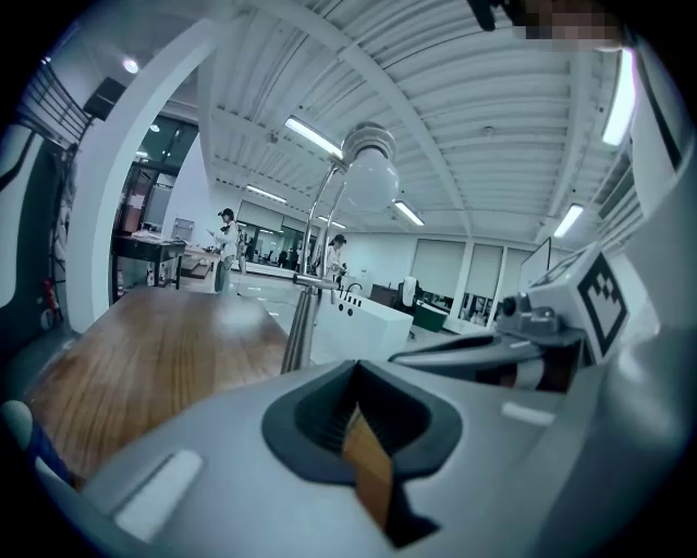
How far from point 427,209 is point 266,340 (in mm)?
4040

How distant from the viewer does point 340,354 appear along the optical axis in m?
1.849

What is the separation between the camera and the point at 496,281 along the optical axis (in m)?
3.165

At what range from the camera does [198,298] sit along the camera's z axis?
0.579 m

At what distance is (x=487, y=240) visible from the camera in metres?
3.352

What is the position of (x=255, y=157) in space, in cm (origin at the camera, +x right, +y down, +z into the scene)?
(-198.0, -249.7, 263.6)

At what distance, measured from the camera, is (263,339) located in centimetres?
47.5

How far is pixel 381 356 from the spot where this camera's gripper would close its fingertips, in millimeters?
1966

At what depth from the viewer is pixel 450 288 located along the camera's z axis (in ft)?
12.717

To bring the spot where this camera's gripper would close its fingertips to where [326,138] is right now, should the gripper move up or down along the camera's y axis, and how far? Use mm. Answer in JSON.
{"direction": "up", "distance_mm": 1788}

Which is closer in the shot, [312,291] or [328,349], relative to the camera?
[312,291]

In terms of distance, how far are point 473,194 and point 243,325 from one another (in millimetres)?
3545

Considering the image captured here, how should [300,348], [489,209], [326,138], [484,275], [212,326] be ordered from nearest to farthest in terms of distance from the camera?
[300,348], [212,326], [326,138], [489,209], [484,275]

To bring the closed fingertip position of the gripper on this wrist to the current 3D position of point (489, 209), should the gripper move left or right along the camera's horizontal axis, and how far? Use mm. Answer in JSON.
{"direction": "right", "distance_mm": 2693}

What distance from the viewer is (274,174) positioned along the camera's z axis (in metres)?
3.379

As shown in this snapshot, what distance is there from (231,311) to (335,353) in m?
1.501

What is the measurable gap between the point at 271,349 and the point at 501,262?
4.708 metres

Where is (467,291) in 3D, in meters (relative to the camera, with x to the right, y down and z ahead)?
(2.901, 0.325, 3.598)

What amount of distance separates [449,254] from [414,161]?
271.0 cm

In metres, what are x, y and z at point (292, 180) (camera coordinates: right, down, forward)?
(-1.458, -2.424, 3.563)

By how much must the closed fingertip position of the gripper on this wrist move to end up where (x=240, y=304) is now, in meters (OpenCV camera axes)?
(-0.536, 0.071, 0.576)

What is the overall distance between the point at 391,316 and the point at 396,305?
55.07 inches

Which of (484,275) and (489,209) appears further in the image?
(484,275)

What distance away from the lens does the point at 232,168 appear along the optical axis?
9.596 ft

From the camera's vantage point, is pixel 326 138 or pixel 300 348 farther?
pixel 326 138

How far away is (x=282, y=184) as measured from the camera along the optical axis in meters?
3.775

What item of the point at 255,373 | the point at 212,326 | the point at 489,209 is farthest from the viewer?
the point at 489,209
